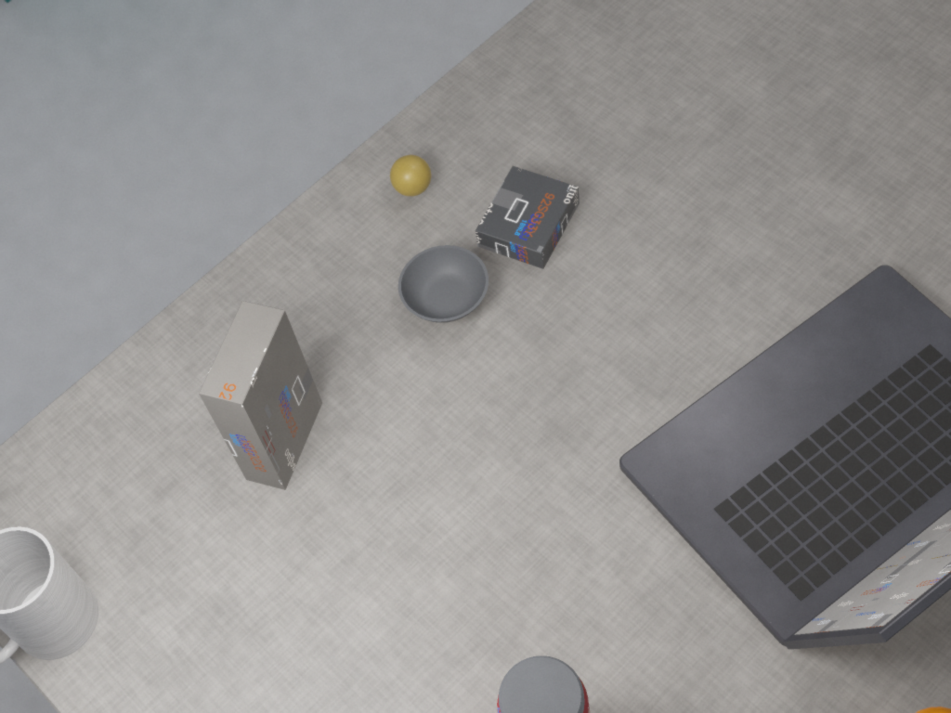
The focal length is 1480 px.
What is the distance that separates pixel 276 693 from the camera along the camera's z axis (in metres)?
1.276

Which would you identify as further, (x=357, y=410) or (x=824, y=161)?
(x=824, y=161)

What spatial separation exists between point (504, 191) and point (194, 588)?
0.495 meters

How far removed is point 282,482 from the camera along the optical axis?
1363 millimetres

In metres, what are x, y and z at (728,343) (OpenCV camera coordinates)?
(0.241, -0.013, 1.405)

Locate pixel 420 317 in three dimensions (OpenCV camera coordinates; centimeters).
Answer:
(-5.3, -3.8, 142.5)

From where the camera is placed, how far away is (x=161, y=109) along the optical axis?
2558 millimetres

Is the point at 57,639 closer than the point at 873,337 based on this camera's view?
Yes

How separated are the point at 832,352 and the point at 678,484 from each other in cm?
19.8

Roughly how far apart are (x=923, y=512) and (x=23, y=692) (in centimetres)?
130.4

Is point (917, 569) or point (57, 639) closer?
point (917, 569)

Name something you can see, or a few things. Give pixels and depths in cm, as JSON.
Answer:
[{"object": "bowl", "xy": [443, 283], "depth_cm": 147.0}, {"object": "box", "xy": [527, 216], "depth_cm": 147.0}]

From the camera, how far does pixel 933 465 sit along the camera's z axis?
1305mm

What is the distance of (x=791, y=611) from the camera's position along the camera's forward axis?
1.252 metres

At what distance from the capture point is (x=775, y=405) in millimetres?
1353

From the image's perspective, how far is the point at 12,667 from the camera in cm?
205.7

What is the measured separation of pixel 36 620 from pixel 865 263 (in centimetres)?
83.3

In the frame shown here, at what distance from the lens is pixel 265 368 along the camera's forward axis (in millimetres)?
1263
